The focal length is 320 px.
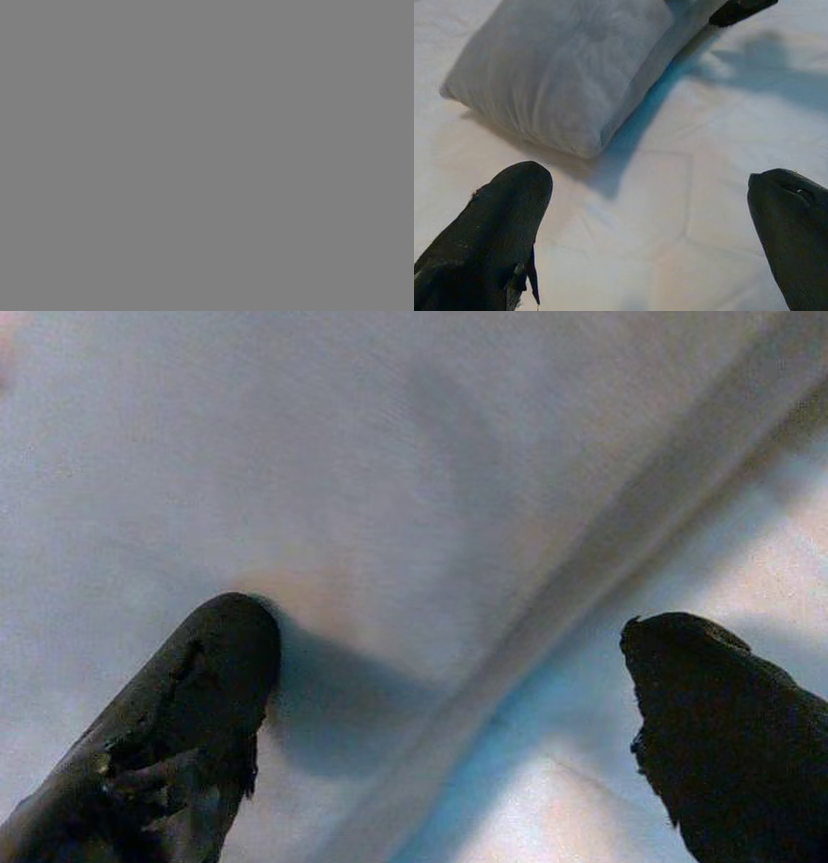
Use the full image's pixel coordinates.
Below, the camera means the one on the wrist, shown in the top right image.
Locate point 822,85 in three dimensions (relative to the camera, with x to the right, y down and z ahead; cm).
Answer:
(20.5, -7.1, 32.3)

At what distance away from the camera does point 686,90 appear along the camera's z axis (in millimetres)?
359

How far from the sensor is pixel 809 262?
2.80 inches

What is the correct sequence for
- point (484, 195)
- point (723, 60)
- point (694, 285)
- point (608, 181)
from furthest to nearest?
1. point (723, 60)
2. point (608, 181)
3. point (694, 285)
4. point (484, 195)

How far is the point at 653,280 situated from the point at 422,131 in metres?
0.370

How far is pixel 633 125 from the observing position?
1.119 feet

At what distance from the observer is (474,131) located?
1.310 ft

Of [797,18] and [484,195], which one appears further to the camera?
[797,18]

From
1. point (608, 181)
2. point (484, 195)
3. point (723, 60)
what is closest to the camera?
point (484, 195)

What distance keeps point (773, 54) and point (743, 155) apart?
0.151m

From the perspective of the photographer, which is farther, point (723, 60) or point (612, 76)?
point (723, 60)

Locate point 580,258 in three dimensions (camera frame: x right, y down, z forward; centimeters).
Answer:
(-3.3, 8.4, 26.0)

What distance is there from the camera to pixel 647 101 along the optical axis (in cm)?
36.0

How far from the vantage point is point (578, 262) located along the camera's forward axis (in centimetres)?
25.8

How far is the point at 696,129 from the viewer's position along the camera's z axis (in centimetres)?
32.1

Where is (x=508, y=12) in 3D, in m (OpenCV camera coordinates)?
(-0.112, -0.141, 0.315)

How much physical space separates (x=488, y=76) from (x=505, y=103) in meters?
0.035

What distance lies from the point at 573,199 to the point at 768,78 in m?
0.243

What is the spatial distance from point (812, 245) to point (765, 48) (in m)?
0.360

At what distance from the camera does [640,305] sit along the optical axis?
235mm

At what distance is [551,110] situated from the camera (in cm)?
26.7

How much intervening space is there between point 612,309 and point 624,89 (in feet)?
0.578

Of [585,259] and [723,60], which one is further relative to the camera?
[723,60]
